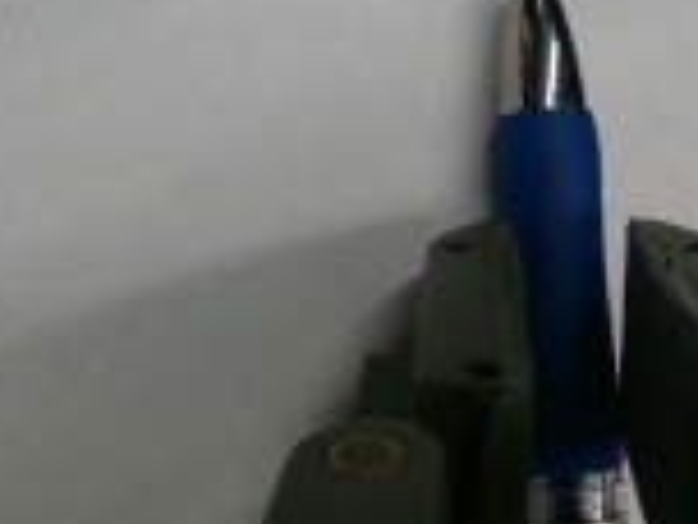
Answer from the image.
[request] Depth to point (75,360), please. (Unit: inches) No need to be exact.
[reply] I'd estimate 4 inches.
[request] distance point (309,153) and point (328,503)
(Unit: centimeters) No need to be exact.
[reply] It comes to 5 centimeters.
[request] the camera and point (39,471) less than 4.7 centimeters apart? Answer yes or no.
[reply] no
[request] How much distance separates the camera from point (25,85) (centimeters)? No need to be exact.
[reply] Close to 9 centimeters.
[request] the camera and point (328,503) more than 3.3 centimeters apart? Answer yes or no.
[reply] yes
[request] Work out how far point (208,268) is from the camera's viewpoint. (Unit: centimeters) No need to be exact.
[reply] The depth is 10 centimeters.
